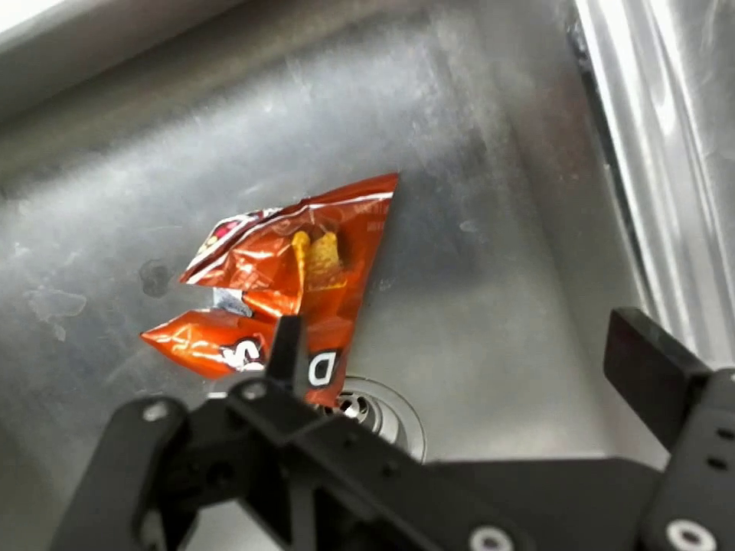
Prompt: Give me the depth of point <361, 457>. In m, please.
Response: 0.087 m

Prompt: Estimate depth: point <462, 309>. In m, please.
Response: 0.360 m

Prompt: Point <123, 487> is less than 0.053 m from camera, true?
Response: no

Prompt: Can you tell if point <433, 505> is closer to the camera than point <351, 295>?
Response: yes

Prompt: So how far away from us is point <274, 197> in this picture, in m?
Response: 0.331 m

Prompt: What's the distance from my viewpoint to point <489, 522>, in m?
Response: 0.071 m

Prompt: How far is point <462, 309> away from point <123, 487>, in m?
Response: 0.291 m

